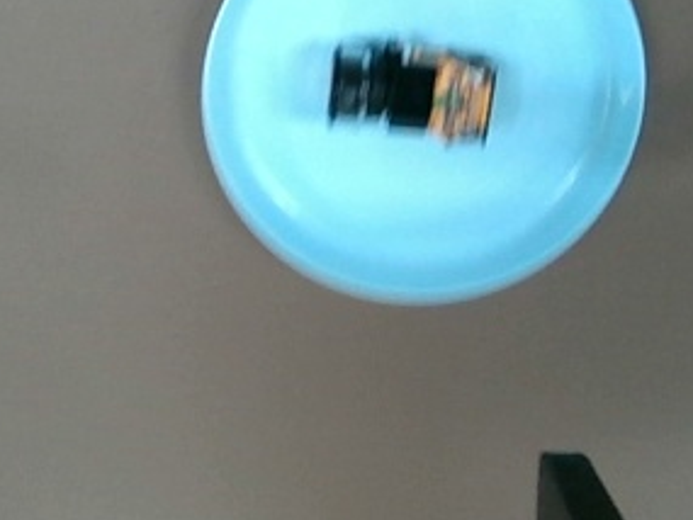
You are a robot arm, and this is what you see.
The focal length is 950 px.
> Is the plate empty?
No, a small black and orange object is on it.
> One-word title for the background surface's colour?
Taupe
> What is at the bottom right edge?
It is a dark, tapered tip, probably part of the gripper.
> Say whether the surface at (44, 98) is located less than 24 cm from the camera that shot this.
no
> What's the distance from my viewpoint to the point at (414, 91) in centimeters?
around 38 cm
